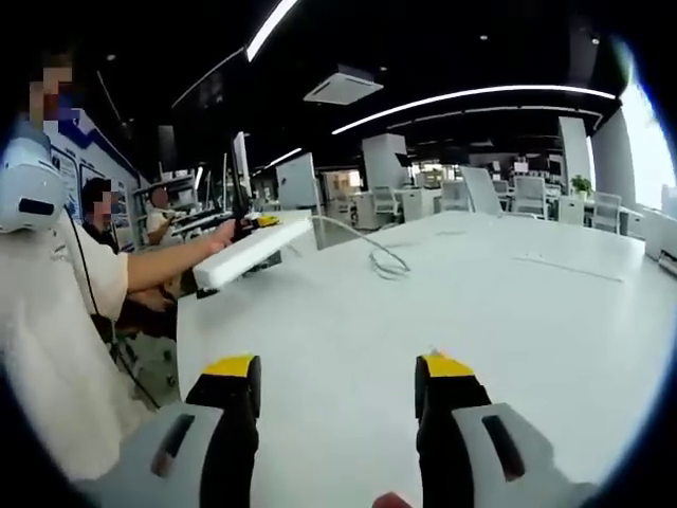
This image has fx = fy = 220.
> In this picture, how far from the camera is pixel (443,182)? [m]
2.965 m.
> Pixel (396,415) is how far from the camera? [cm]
13.1 cm.
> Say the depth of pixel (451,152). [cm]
331.3 cm.
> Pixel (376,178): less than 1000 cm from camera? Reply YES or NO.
YES.
